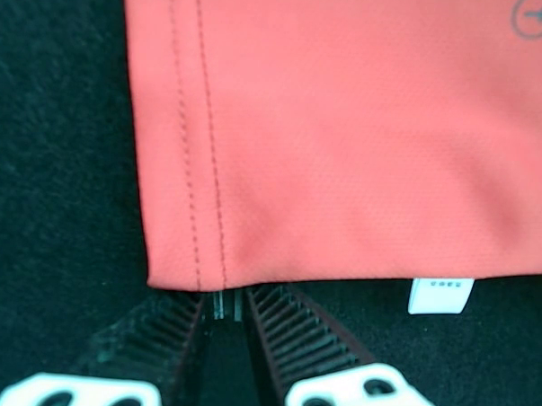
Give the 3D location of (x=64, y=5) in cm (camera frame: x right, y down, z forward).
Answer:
(-5.4, -5.1, 10.5)

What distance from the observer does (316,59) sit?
10.8 cm

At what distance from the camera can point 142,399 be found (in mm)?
68

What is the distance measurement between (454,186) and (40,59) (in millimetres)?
115

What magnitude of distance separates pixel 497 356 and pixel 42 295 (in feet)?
0.452

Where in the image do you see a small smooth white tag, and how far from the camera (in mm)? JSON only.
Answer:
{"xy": [440, 295], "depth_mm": 117}

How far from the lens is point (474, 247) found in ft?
0.373

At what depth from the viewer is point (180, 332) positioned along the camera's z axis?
90 mm

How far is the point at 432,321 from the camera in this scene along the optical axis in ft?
0.413

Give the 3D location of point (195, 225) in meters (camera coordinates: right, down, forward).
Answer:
(-0.019, 0.006, 0.102)

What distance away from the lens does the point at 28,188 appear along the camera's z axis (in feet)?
0.362

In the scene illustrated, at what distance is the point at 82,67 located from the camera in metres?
0.106

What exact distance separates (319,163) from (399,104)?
28 millimetres

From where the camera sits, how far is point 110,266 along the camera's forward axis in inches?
4.54
